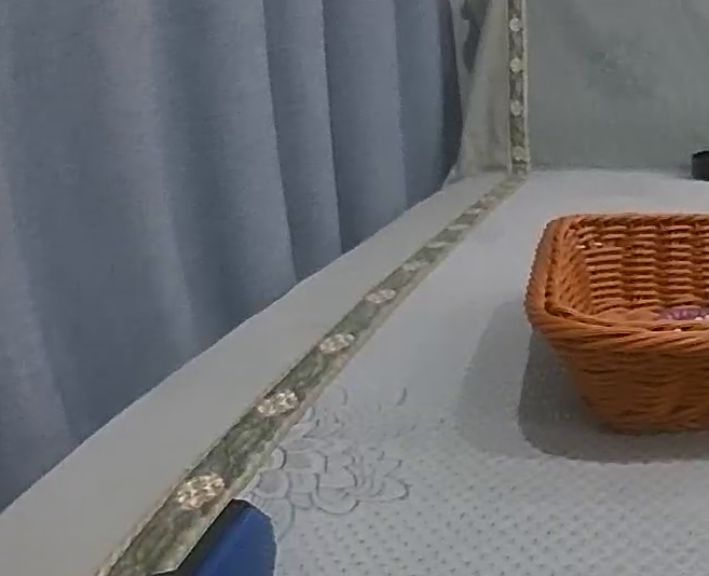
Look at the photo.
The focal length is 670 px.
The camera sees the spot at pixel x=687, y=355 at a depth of 0.221 m.
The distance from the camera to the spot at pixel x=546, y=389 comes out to 0.328 m.
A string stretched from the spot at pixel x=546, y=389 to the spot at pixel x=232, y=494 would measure 0.166 m.
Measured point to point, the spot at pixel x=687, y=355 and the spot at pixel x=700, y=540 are 0.070 m apart.
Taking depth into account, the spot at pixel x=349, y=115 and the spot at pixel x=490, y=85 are 0.398 m apart.
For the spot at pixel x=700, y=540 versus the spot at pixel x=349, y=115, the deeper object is the spot at pixel x=349, y=115.
